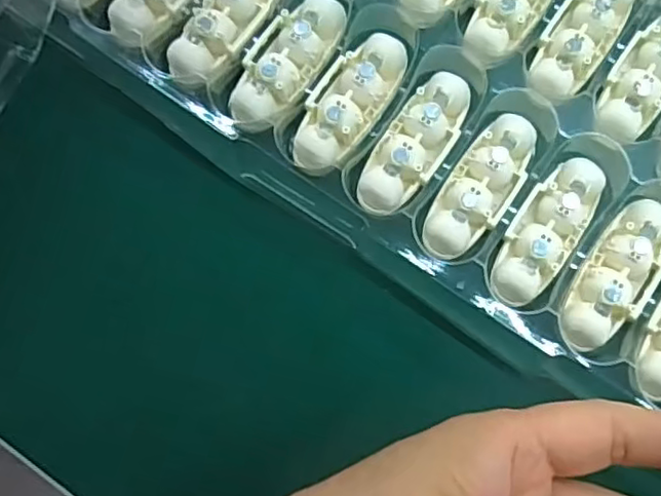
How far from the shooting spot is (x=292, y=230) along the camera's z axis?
0.872 ft

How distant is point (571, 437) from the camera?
0.612 ft

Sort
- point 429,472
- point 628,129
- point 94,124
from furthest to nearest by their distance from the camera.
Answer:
point 94,124, point 628,129, point 429,472

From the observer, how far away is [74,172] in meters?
0.282

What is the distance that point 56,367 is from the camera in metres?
0.289

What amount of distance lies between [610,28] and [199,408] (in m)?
0.229

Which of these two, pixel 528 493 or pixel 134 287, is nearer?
pixel 528 493

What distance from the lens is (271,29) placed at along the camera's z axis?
0.268m

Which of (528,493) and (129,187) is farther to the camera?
(129,187)

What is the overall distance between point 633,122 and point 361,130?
0.107 meters

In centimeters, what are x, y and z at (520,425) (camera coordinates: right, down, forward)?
(5.4, 5.0, 18.5)

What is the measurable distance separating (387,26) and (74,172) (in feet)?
0.469

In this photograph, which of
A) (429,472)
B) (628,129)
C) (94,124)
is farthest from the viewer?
(94,124)

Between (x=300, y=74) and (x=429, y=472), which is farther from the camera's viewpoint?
(x=300, y=74)

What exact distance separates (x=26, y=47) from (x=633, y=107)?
0.754 feet

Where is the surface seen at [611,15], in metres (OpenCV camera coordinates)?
(0.113, -0.093, 0.251)

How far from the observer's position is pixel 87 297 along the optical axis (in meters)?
0.290

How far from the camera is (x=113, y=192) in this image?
0.936ft

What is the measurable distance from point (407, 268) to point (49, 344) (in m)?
0.153

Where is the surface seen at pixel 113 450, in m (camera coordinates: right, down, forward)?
(-0.087, 0.082, 0.283)

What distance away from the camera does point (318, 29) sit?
0.865 ft

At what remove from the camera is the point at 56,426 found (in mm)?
285

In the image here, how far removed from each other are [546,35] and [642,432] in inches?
6.14
